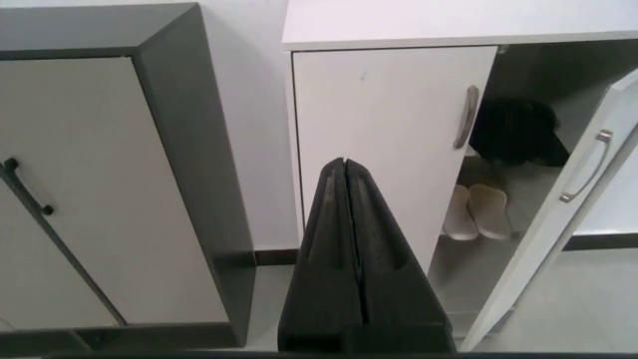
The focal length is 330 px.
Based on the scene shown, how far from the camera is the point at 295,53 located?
364mm

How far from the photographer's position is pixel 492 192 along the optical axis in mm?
702

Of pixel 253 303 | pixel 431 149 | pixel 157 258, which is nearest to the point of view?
pixel 431 149

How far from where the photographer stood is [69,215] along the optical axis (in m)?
0.520

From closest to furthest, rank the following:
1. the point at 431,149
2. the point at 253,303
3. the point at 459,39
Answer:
the point at 459,39 < the point at 431,149 < the point at 253,303

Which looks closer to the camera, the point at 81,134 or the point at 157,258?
the point at 81,134

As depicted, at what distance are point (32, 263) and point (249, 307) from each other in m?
0.487

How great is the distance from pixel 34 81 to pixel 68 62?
55 mm

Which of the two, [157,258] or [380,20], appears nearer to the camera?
[380,20]

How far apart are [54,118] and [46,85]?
44mm

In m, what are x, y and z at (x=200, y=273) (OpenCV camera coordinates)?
(-0.212, 0.165, 0.613)

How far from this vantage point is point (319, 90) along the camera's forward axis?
0.391m

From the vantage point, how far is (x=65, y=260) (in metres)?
0.590

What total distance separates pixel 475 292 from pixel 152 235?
0.705 meters

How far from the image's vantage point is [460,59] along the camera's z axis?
14.82 inches

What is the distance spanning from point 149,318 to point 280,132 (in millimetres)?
493

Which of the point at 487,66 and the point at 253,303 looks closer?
the point at 487,66

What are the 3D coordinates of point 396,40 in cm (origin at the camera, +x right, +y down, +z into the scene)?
(8.8, -15.7, 36.0)

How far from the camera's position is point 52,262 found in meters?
0.595

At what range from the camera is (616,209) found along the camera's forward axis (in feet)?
3.199

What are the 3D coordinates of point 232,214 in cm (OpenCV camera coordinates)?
(-18.8, 6.9, 75.0)

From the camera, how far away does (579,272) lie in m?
0.954

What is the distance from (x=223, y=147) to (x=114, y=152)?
26.1 cm
